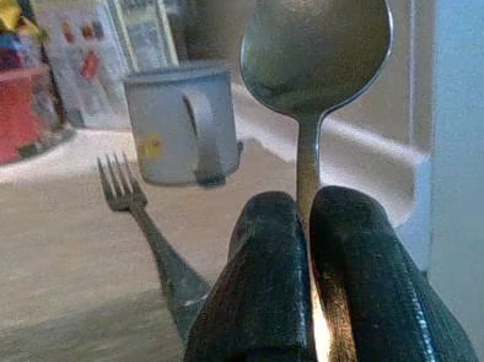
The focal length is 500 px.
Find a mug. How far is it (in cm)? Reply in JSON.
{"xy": [182, 102], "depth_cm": 33.2}
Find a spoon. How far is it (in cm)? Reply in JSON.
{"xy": [316, 44], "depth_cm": 12.7}
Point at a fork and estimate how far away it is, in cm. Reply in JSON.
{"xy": [184, 290], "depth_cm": 23.3}
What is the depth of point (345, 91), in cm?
12.4
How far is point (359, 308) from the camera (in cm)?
6.4
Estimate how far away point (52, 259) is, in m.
0.266
